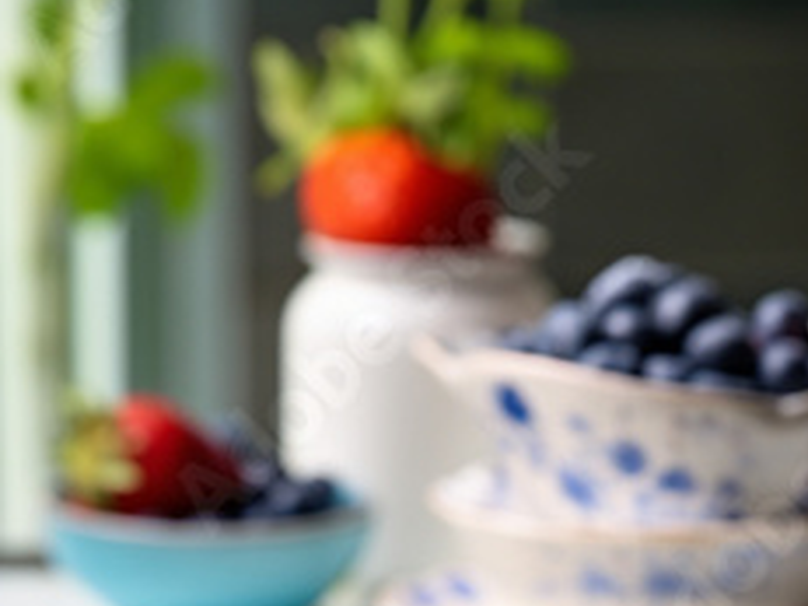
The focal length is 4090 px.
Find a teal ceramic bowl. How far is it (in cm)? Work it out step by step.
Location: (208, 569)
Opposite edges: (54, 558), (344, 569)
Span in the image = √((344 - 54)² + (569 - 558)²) = 290 px
Physical span ≈ 10.3 cm
Depth = focal length · physical span / span in the image = 4090 · 10.3 / 290 = 145.3 cm
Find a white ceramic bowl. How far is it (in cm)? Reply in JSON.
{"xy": [704, 432], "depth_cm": 129.9}
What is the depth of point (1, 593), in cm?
155.8
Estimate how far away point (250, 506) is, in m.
1.47
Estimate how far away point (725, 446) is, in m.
1.30
